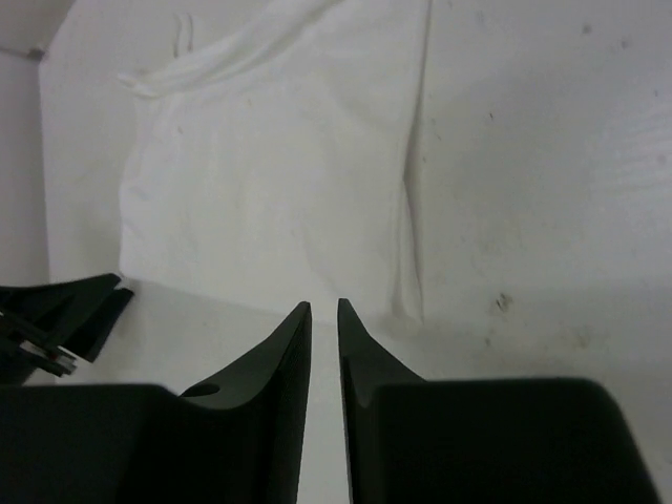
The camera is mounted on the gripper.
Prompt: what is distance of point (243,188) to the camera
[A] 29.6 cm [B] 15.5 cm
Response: [A]

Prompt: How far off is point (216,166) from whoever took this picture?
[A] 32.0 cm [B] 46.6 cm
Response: [A]

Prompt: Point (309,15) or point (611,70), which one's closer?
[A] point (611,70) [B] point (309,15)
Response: [A]

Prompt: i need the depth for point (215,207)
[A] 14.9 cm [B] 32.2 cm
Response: [B]

